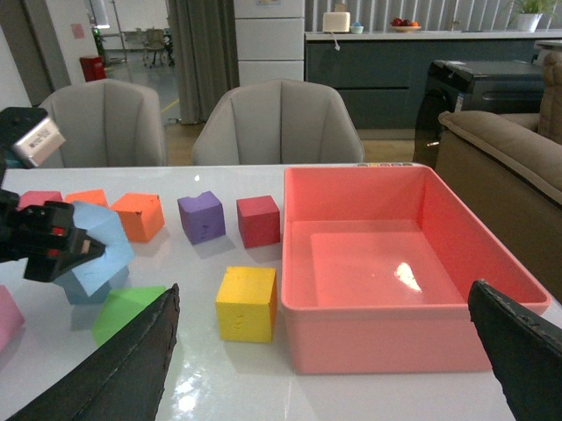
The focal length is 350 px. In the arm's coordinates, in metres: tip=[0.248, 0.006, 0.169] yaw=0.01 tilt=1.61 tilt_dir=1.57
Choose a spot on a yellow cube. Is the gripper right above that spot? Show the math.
Yellow cube: pixel (247, 297)
Going straight down, the gripper lands: below the picture
Gap right in the picture ≈ -0.051 m
Gap up in the picture ≈ 0.218 m
Picture right, in the arm's axes = (cos(yaw), sin(yaw)) = (cos(0.01), sin(0.01)) = (1.000, 0.010)
Picture up, in the arm's axes = (-sin(yaw), cos(yaw)) = (-0.010, 1.000)
Move = gap right × picture right + gap up × picture up = -0.051 × (1.000, 0.010) + 0.218 × (-0.010, 1.000) = (-0.053, 0.217) m
Target = tip + move = (0.248, 0.006) + (-0.053, 0.217) = (0.195, 0.223) m
Distance to move = √((-0.053)² + 0.217²) = 0.223 m
Lined up (within 0.02 m)? 0.223 ≥ 0.02, so no
